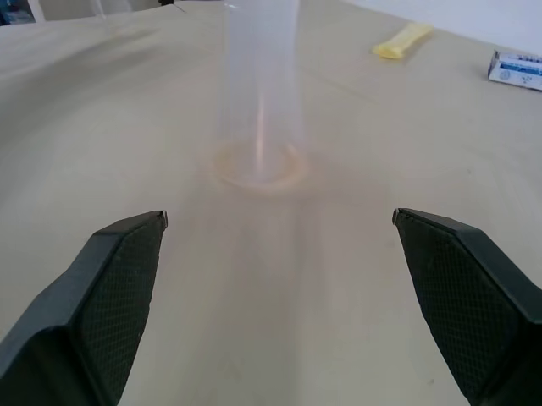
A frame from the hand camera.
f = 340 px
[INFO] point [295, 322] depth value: 7 inches
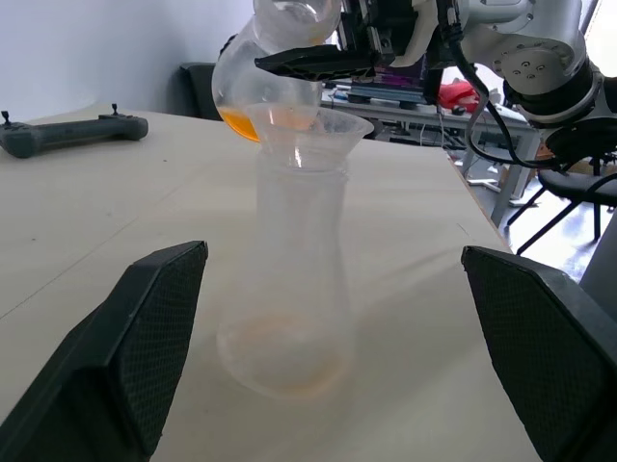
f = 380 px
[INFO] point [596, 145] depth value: 13 inches
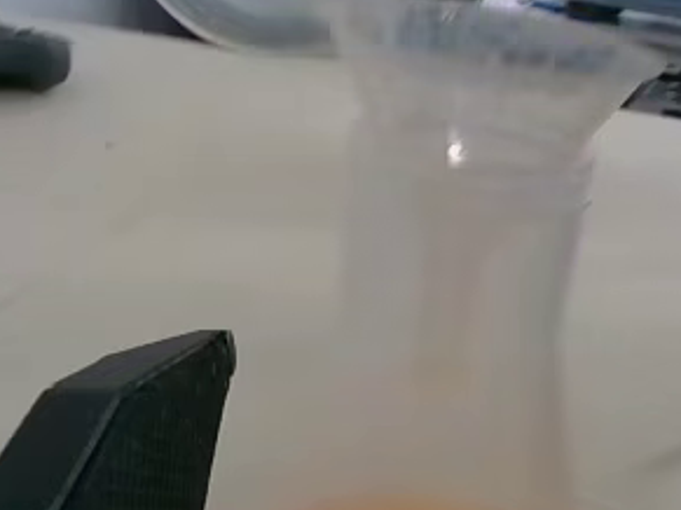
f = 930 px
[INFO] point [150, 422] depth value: 3 inches
